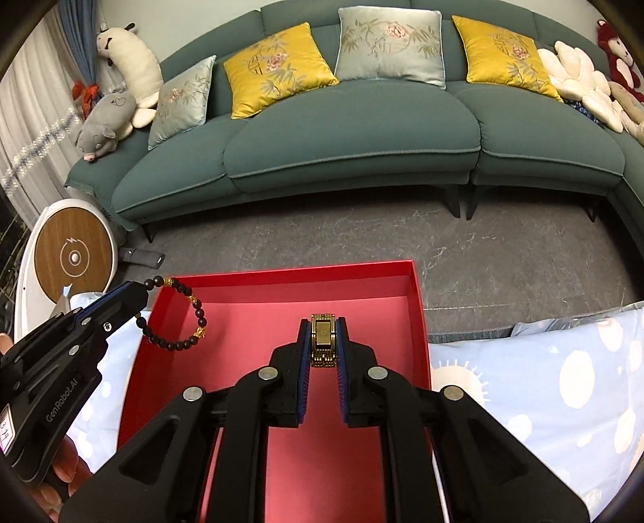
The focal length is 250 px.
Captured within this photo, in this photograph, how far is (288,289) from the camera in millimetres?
214

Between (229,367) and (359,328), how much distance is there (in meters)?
0.122

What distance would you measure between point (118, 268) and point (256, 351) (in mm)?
1378

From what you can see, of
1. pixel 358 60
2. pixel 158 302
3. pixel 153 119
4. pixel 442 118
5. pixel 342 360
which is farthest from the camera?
pixel 153 119

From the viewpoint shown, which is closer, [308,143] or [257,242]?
[308,143]

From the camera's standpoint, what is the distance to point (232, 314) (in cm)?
23.5

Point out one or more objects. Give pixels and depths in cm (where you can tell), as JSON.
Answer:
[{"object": "gold watch", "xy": [323, 341], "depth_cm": 11.0}, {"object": "light blue spotted cloth", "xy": [564, 382]}, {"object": "red tray", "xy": [290, 278], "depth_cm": 20.4}]

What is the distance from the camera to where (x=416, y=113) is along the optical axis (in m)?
0.507

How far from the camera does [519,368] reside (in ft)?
0.452

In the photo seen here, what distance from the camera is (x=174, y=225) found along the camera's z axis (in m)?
1.143

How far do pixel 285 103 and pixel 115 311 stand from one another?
0.830 metres

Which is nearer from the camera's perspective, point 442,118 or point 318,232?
point 442,118

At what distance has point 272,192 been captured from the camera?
0.713 metres

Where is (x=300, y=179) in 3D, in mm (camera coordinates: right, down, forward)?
(-57, -218, 634)

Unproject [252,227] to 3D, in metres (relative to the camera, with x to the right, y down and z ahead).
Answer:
(-0.280, -0.132, 0.957)

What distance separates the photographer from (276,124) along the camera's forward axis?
0.626m

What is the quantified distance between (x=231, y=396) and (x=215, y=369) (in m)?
0.164

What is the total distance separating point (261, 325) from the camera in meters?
0.220
